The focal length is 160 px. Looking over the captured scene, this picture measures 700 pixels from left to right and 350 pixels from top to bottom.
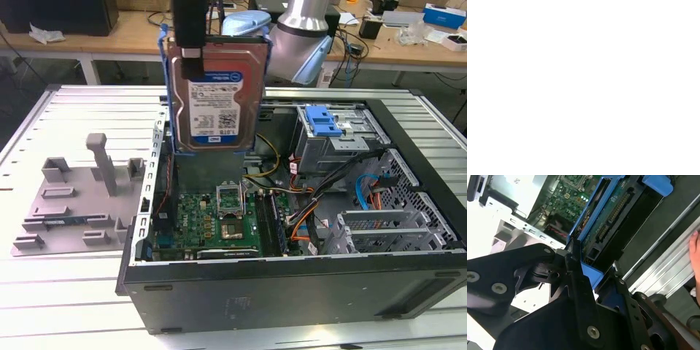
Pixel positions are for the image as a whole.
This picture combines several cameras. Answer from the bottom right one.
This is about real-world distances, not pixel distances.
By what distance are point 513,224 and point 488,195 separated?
0.061 metres

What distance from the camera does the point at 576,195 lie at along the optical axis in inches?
15.98

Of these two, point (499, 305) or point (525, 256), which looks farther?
point (525, 256)

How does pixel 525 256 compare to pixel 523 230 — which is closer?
pixel 525 256

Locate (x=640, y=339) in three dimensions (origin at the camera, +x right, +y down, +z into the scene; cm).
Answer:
(2.6, 3.6, 7.2)

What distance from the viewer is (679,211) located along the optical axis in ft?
0.979

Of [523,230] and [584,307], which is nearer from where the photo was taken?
[584,307]

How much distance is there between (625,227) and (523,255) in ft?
0.245

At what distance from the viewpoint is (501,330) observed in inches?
2.37

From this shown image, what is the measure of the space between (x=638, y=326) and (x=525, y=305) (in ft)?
1.996

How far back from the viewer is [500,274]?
7.1cm

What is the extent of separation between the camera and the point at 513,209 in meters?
0.275

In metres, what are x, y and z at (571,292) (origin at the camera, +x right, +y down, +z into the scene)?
(-0.006, 0.016, 0.081)

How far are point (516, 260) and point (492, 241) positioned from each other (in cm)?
47.2

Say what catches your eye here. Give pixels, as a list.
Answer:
- disk [619,209]

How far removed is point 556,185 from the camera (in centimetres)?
39.3

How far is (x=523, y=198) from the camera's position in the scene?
10.88 inches

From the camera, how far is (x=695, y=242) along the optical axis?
0.482 m
